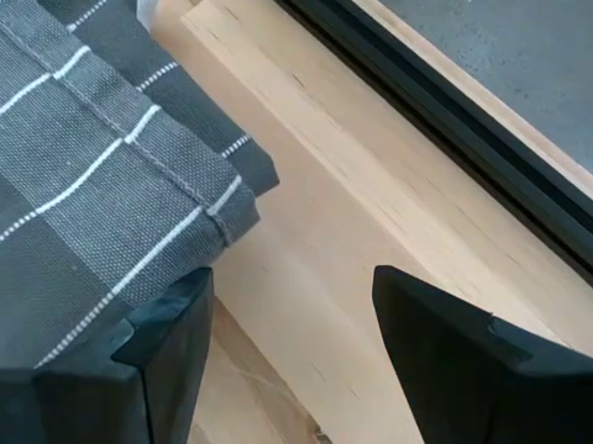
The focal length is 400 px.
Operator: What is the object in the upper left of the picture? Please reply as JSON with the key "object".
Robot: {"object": "folded checked cloth"}
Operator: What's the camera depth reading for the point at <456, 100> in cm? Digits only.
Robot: 21.1
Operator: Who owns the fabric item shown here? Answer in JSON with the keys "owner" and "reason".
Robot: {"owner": null, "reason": "The photo can't show who it belongs to."}
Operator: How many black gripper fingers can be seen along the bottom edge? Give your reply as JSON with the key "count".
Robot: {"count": 2}
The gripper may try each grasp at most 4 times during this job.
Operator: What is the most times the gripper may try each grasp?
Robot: It may try each grasp at most 4 times.
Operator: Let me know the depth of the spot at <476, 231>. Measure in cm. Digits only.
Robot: 21.0
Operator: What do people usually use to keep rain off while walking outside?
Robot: An umbrella
